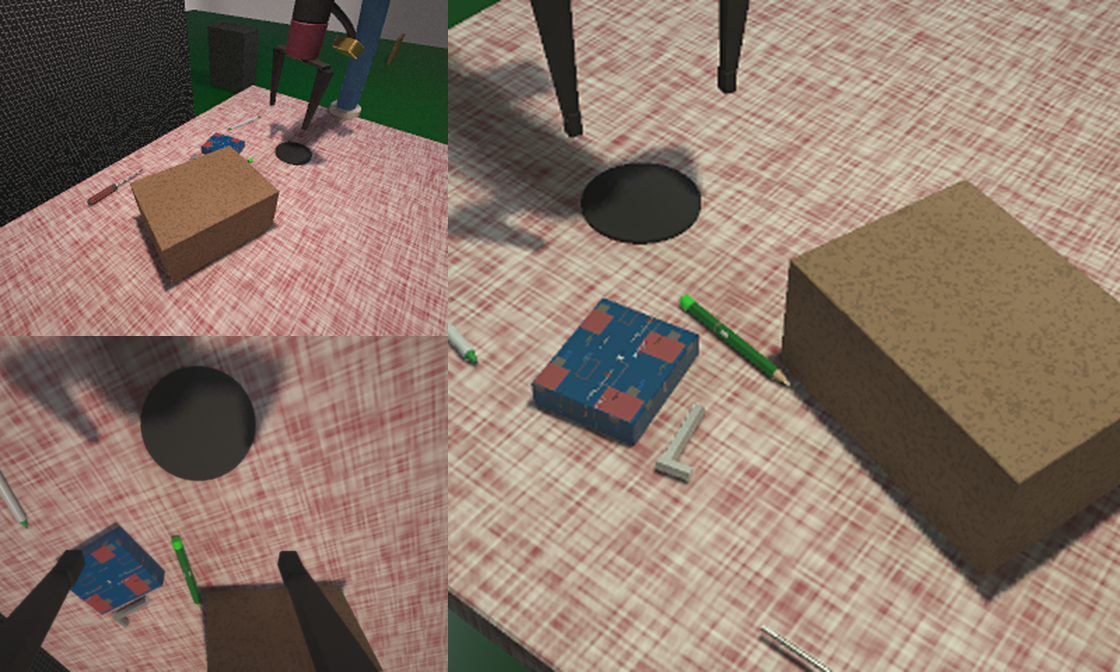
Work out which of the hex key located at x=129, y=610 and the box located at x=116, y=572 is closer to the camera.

the box

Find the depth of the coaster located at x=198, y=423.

about 22.7 cm

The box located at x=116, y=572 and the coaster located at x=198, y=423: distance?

about 16.8 cm

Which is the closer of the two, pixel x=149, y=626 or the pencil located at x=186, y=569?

the pencil located at x=186, y=569

